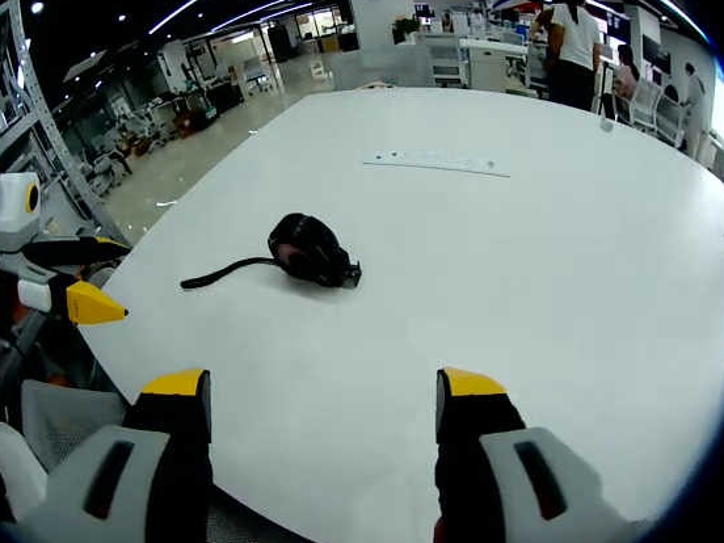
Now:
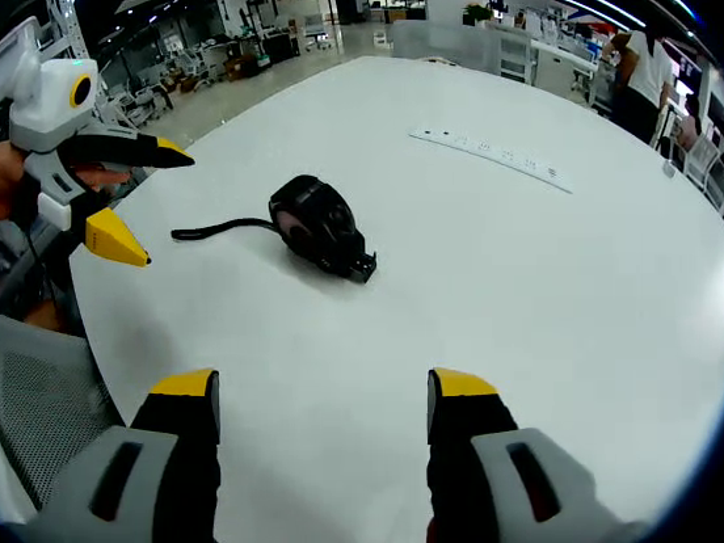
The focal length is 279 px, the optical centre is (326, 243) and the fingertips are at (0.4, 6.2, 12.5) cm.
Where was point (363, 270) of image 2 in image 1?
[352, 277]
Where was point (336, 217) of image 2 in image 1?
[325, 239]
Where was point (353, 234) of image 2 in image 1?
[338, 251]
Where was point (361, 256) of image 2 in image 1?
[348, 267]
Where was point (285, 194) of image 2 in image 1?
[280, 231]
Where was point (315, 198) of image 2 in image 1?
[305, 229]
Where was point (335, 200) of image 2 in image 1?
[320, 227]
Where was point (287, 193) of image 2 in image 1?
[282, 230]
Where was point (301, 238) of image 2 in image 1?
[299, 262]
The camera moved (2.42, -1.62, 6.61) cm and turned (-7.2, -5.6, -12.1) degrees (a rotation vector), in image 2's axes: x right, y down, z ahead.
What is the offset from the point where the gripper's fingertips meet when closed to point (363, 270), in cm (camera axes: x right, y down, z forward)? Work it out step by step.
Same point in image 1: (352, 277)
Lens distortion: small
With the camera's turn undone = (352, 277) rotated by (7.2, 5.6, 12.1) degrees = (375, 250)
Parallax in y = 250 − 270 = -20 px
Pixels from centre = 250 − 243 = 7 px
Depth = (focal length × move down − pixels from centre × move ahead) ÷ parallax = (279 × (-1.62) − 7 × 6.61) ÷ (-20) = (-451.98 − 46.27) ÷ (-20) = -498.25 ÷ (-20) = 24.9 cm
Right of the camera = (x − centre x) × depth ÷ focal length = (363 − 326) × 24.9 ÷ 279 = 3.3 cm
Down from the camera = (y − centre y) × depth ÷ focal length = (270 − 243) × 24.9 ÷ 279 = 2.4 cm
Offset = (right, down, depth) − fingertips = (3.3, 2.4, 24.9) − (0.4, 6.2, 12.5) = (2.9, -3.8, 12.4) cm
Between the fingers? no
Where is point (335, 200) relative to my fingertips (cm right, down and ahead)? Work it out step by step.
Same point in image 1: (320, 227)
Lens distortion: small
With the camera's turn undone = (320, 227) rotated by (7.2, 5.6, 12.1) degrees = (355, 193)
Parallax in x = 355 − 335 = 20 px
Pixels from centre = 355 − 326 = 29 px
Depth = (focal length × move right − pixels from centre × move ahead) ÷ parallax = (279 × 2.42 − 29 × 6.61) ÷ 20 = (675.18 − 191.69) ÷ 20 = 483.49 ÷ 20 = 24.2 cm
Right of the camera = (x − centre x) × depth ÷ focal length = (335 − 326) × 24.2 ÷ 279 = 0.8 cm
Down from the camera = (y − centre y) × depth ÷ focal length = (200 − 243) × 24.2 ÷ 279 = -3.7 cm
Offset = (right, down, depth) − fingertips = (0.8, -3.7, 24.2) − (0.4, 6.2, 12.5) = (0.4, -9.9, 11.7) cm
Between the fingers? no
